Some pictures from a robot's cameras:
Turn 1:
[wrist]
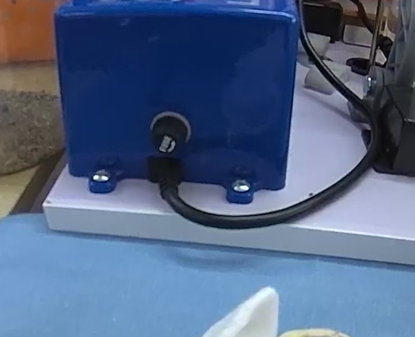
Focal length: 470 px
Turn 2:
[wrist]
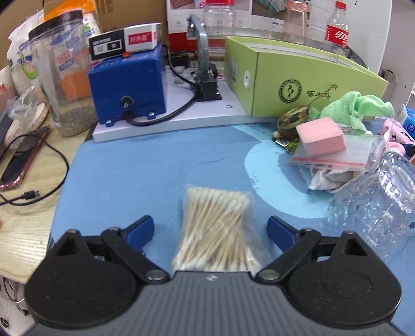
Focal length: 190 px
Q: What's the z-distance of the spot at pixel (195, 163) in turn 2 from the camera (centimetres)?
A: around 20.4 cm
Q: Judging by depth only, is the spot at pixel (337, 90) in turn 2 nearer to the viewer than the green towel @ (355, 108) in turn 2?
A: no
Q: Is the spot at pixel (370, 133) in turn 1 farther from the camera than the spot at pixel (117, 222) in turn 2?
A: yes
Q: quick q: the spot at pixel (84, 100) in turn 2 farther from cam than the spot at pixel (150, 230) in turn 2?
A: yes
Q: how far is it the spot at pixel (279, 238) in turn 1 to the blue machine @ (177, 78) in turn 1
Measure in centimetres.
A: around 7.7 cm
